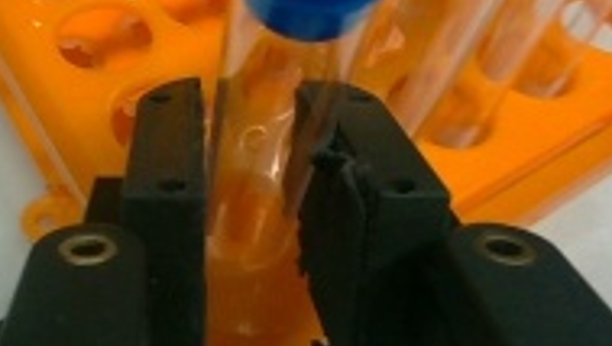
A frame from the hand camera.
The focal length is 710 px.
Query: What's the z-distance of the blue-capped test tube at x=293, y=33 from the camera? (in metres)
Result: ~0.062 metres
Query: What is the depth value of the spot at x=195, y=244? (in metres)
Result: ~0.077 metres
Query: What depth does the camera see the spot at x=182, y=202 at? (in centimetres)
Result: ~7.6 centimetres
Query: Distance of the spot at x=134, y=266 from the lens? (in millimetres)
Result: ~69 millimetres
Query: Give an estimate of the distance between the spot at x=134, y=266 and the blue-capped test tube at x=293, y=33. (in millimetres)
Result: ~28 millimetres
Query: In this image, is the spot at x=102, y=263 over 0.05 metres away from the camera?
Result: yes
